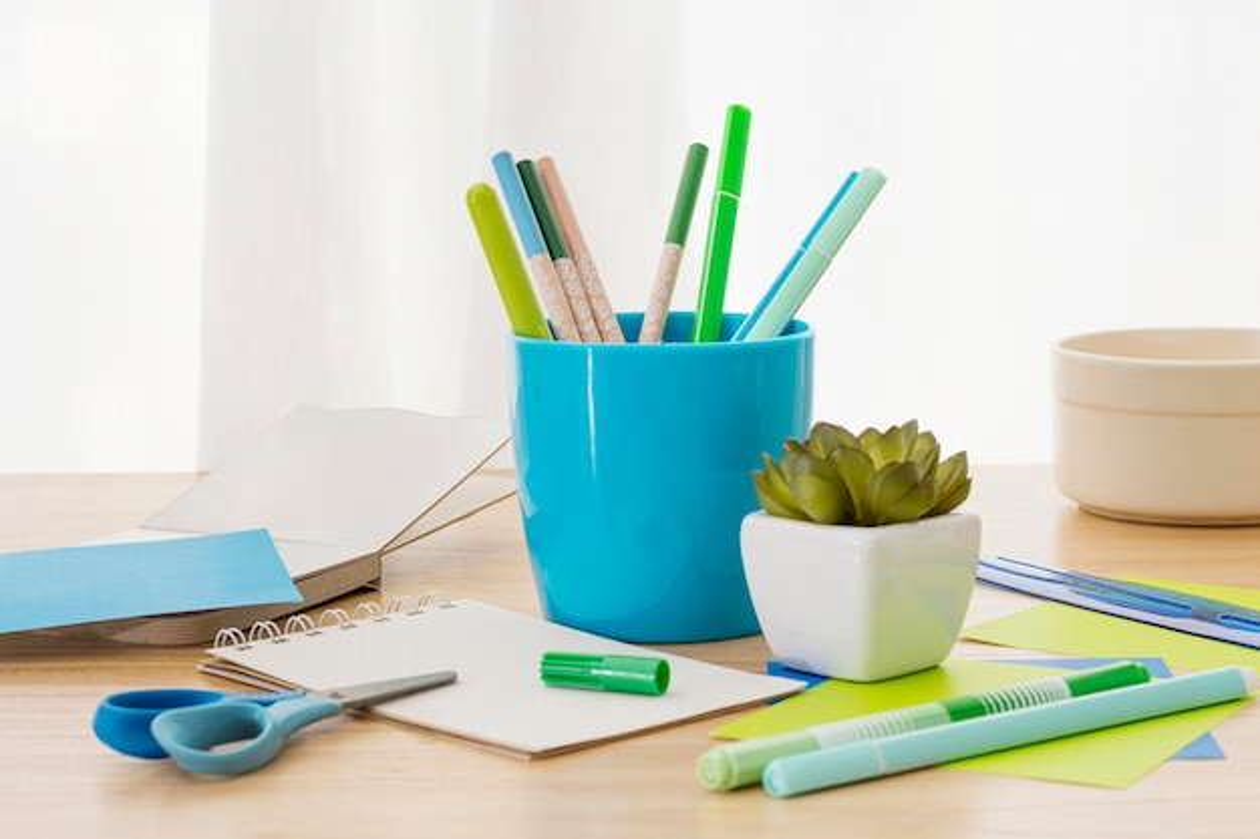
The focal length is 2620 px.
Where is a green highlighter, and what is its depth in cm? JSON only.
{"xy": [906, 719], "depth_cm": 67.6}
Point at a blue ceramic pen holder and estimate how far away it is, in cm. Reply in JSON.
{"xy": [649, 473], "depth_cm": 78.2}
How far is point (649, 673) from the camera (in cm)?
71.9
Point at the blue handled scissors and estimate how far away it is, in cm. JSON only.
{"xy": [230, 719], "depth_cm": 68.4}
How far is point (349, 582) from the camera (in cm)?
86.6
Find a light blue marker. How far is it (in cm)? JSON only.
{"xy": [1003, 731], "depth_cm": 67.7}
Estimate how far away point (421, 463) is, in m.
0.933
